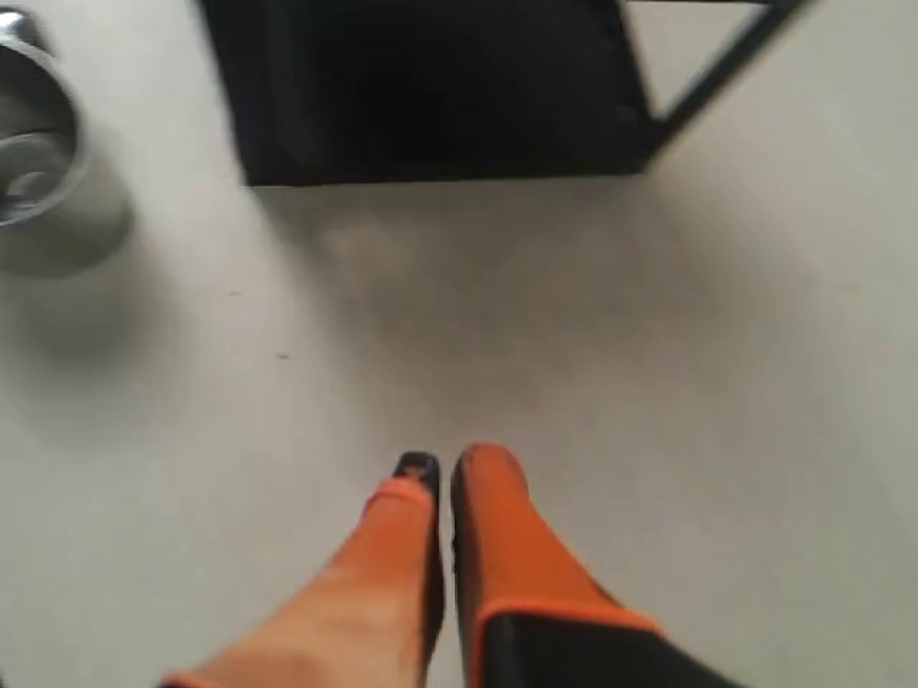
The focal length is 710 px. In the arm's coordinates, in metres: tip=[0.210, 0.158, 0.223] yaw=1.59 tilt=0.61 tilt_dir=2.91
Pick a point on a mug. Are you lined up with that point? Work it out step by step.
Mug: at (39, 158)
Where the gripper would land if lowered straight down: (360, 488)
Error right in the image ≈ -0.161 m
Error up in the image ≈ 0.152 m
Image right, in the arm's axes = (cos(yaw), sin(yaw)) = (cos(1.59), sin(1.59)) = (-0.019, 1.000)
Image up, in the arm's axes = (-sin(yaw), cos(yaw)) = (-1.000, -0.019)
Move = error right * image right + error up * image up = -0.161 * (-0.019, 1.000) + 0.152 * (-1.000, -0.019) = (-0.149, -0.164) m
Goal = tip + move = (0.210, 0.158) + (-0.149, -0.164) = (0.061, -0.006) m
Distance to move = sqrt((-0.149)^2 + (-0.164)^2) = 0.222 m
Lined up (within 0.02 m)? 0.222 >= 0.02, so no
